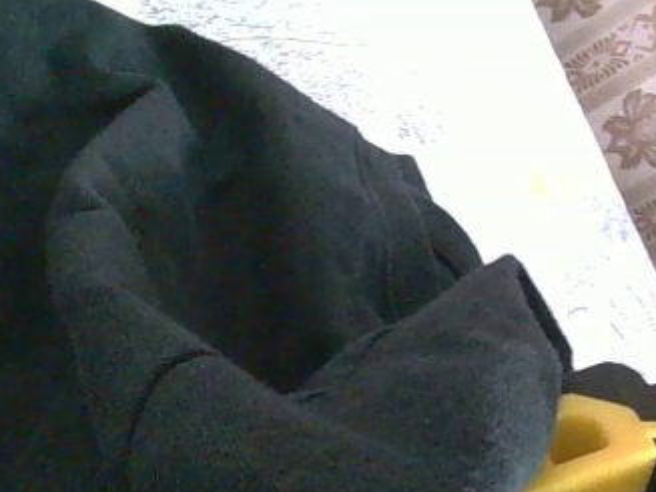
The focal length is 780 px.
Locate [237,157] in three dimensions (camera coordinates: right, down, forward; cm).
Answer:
(-3.0, -3.0, 27.3)

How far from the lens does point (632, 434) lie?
0.411ft

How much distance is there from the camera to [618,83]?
65.8 cm

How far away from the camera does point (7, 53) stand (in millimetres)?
256

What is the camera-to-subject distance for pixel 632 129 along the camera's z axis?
25.83 inches

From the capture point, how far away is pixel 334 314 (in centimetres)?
24.4

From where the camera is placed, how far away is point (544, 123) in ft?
1.84

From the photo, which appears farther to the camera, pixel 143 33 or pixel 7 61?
pixel 143 33

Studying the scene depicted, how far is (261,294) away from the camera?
25.0 cm

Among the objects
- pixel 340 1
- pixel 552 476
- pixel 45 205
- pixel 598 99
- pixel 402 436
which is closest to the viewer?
pixel 402 436

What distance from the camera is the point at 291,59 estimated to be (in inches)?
15.09

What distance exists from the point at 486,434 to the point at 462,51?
45.9cm

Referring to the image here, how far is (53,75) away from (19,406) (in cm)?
12.0

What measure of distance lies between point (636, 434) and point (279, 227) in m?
0.15

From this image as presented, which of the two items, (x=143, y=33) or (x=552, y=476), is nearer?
(x=552, y=476)

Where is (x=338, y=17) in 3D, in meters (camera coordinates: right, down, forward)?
(0.006, -0.120, 0.427)

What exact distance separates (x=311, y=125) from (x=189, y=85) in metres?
0.05

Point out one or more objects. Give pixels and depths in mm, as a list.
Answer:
- inside-out t-shirt (29, 342): 198 mm
